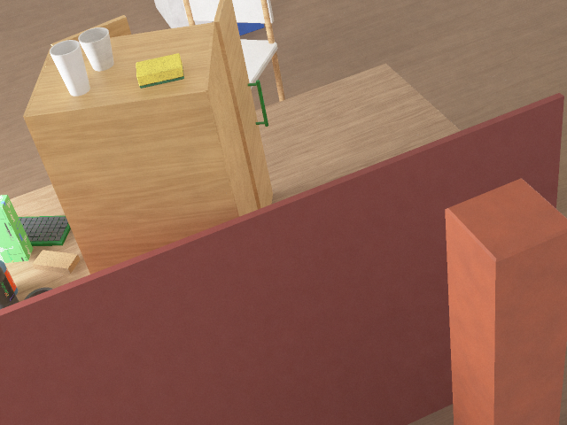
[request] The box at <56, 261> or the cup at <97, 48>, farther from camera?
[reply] The box
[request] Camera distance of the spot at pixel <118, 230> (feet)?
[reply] 6.7ft
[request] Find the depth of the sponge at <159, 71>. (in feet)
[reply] 6.0ft
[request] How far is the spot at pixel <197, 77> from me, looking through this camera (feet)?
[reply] 6.0ft
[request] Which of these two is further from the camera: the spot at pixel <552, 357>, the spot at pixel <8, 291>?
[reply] The spot at pixel <8, 291>
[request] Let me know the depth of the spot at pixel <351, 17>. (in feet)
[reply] 15.7ft
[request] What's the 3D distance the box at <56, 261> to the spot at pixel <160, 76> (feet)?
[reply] 3.0ft
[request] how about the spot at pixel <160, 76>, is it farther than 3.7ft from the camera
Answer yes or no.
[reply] Yes
